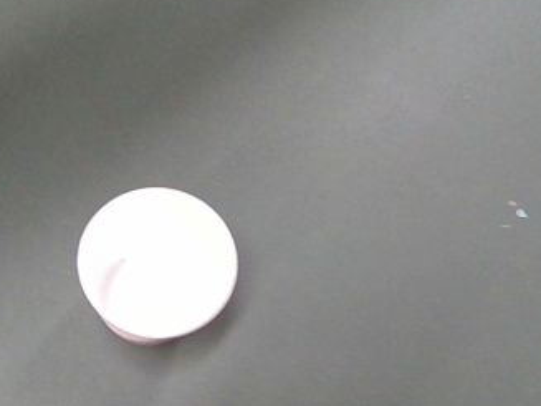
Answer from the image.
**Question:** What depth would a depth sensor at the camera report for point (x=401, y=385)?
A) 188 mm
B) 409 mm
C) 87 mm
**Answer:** B) 409 mm

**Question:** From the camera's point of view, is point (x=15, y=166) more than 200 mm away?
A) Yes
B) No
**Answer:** A) Yes

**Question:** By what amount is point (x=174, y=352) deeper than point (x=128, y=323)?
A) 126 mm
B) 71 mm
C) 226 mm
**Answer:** B) 71 mm

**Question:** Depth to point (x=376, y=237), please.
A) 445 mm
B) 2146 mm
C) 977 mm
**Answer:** A) 445 mm

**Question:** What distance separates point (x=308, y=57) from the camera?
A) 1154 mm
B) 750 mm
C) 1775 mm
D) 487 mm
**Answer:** D) 487 mm

